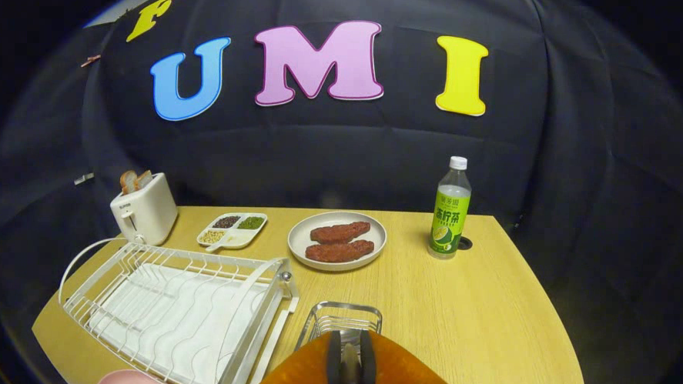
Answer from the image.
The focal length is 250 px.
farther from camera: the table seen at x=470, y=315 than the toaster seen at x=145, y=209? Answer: No
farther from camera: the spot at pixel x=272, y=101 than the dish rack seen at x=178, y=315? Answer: Yes
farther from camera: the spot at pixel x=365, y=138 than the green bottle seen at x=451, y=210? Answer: Yes
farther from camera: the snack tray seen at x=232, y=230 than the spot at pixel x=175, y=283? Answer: Yes
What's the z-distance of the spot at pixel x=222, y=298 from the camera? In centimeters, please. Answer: Approx. 32.7 centimeters
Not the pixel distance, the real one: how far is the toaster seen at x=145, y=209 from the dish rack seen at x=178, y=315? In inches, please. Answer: Approx. 13.3 inches
